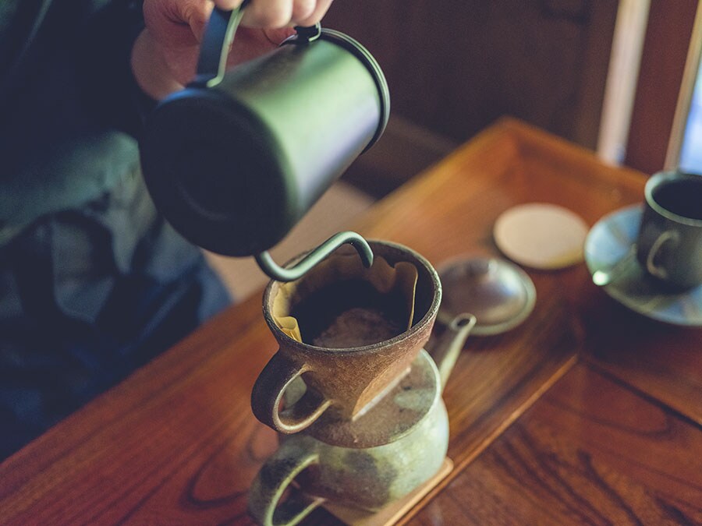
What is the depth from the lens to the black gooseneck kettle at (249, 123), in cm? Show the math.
Opposite edges: (247, 0), (247, 256)
Physical size across the line of sight ~ 14.7 cm
Apparent size = 256 - 0 = 256 px
Focal length ~ 700 px
Distance from the camera = focal length * physical size / apparent size = 700 * 14.7 / 256 = 40.2 cm
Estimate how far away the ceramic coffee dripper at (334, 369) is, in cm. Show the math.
Opposite edges: (346, 242), (345, 419)
Physical size across the line of sight ~ 12.6 cm
Apparent size = sqrt((346 - 345)**2 + (419 - 242)**2) = 177 px
Distance from the camera = focal length * physical size / apparent size = 700 * 12.6 / 177 = 49.8 cm
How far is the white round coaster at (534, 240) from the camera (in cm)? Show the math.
Opposite edges: (492, 233), (587, 233)
Physical size across the line of sight ~ 12.4 cm
Apparent size = 587 - 492 = 95 px
Distance from the camera = focal length * physical size / apparent size = 700 * 12.4 / 95 = 91.4 cm
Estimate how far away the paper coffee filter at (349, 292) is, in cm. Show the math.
Opposite edges: (273, 302), (416, 285)
Physical size across the line of sight ~ 11.8 cm
Apparent size = sqrt((416 - 273)**2 + (302 - 285)**2) = 144 px
Distance from the camera = focal length * physical size / apparent size = 700 * 11.8 / 144 = 57.4 cm
